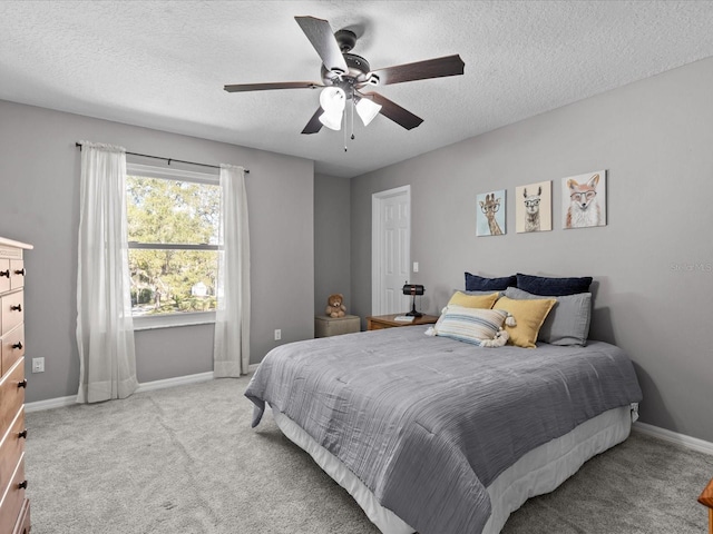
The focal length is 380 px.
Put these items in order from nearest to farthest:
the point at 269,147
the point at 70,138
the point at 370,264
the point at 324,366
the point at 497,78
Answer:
the point at 324,366 < the point at 497,78 < the point at 70,138 < the point at 269,147 < the point at 370,264

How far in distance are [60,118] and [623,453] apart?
495cm

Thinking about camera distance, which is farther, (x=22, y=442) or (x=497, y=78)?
(x=497, y=78)

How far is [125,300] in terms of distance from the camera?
11.5ft

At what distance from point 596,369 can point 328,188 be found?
13.6 feet

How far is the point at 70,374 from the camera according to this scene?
3.30 meters

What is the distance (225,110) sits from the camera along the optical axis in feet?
10.7

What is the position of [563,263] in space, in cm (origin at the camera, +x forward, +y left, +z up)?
(319, -172, 3)

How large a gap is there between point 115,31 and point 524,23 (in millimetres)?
2295

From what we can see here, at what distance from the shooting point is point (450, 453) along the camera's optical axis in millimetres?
1455

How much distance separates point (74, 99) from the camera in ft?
9.98

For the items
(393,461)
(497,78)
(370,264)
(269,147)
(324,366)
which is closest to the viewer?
(393,461)

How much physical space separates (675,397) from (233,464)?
9.58ft

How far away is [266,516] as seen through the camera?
5.91 feet

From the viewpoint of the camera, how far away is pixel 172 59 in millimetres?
2455

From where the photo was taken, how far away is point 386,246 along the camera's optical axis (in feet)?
17.0

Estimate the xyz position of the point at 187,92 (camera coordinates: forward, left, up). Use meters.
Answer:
(2.93, 1.29, 1.34)

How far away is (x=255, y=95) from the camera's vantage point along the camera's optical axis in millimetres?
2984

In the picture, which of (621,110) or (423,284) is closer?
(621,110)

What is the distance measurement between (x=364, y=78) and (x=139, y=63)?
60.5 inches

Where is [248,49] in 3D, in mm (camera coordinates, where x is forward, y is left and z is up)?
(2336, 657, 1331)

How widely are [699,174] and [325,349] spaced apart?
2674 millimetres
